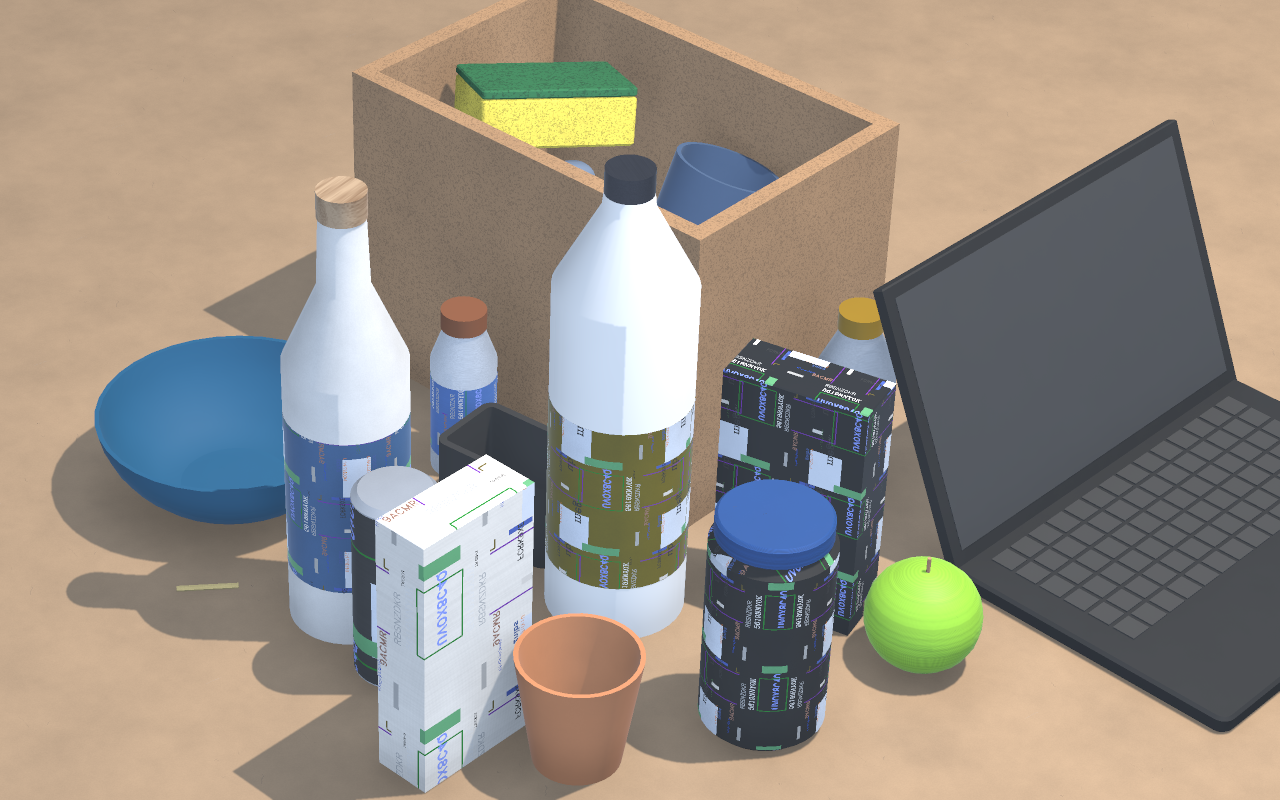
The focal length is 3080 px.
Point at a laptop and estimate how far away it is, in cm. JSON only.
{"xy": [1101, 432], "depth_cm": 204.1}
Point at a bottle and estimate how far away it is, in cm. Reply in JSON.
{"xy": [460, 367], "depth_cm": 198.0}
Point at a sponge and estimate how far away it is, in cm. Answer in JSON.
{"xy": [551, 102], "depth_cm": 203.0}
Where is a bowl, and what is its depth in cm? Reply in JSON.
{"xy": [200, 429], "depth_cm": 204.8}
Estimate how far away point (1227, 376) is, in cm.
213.2
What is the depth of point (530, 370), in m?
2.032
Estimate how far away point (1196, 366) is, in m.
2.107
